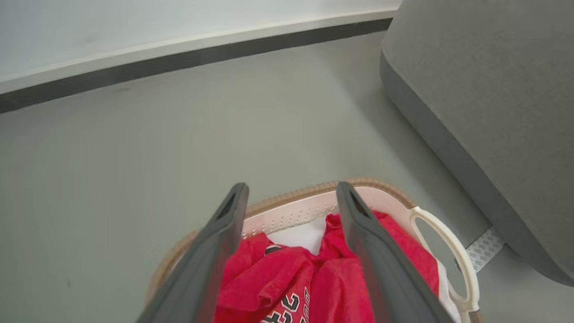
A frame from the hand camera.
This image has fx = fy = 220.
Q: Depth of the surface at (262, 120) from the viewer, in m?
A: Roughly 0.473 metres.
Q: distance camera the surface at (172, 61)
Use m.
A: It's roughly 0.478 metres from the lens.
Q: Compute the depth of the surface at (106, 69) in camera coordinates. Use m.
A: 0.423 metres.
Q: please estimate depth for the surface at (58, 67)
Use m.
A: About 0.377 metres.
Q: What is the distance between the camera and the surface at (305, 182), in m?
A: 0.418 metres.
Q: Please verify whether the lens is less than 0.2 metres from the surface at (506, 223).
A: No
